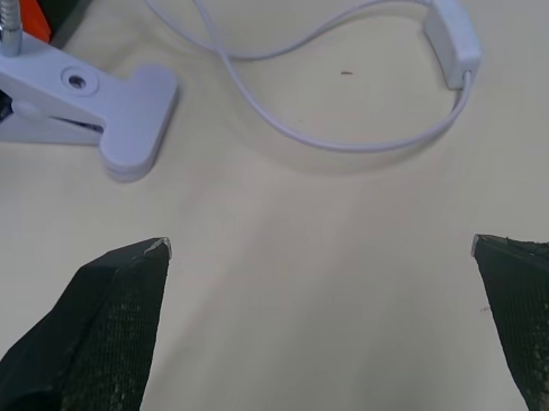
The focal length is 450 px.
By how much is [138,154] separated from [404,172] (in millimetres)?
131

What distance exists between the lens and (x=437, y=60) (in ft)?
0.843

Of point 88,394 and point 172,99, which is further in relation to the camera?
point 172,99

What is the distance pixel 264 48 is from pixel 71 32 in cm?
13.5

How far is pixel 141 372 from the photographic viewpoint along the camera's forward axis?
0.270 ft

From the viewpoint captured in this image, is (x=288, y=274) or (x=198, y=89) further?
(x=198, y=89)

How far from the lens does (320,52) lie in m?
0.268

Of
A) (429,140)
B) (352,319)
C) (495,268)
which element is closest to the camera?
(495,268)

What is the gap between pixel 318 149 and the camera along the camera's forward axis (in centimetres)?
22.9

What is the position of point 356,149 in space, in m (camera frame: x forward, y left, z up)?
(0.225, -0.042, 0.028)

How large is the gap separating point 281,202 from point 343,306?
6.0cm

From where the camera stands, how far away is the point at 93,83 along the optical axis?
227mm

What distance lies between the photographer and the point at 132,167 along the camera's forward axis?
0.218 m

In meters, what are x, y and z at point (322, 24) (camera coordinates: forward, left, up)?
(0.282, -0.031, 0.116)

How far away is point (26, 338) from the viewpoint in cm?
6.4

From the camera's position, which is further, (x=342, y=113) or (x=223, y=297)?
(x=342, y=113)

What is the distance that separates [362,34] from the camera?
10.79 inches

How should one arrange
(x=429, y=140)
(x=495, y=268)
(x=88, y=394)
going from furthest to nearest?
(x=429, y=140) → (x=495, y=268) → (x=88, y=394)

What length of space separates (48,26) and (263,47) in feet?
0.442

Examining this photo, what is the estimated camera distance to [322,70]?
0.260m

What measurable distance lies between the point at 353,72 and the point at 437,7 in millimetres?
59

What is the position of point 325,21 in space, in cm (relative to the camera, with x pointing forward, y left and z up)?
(28.3, -3.3, 11.8)
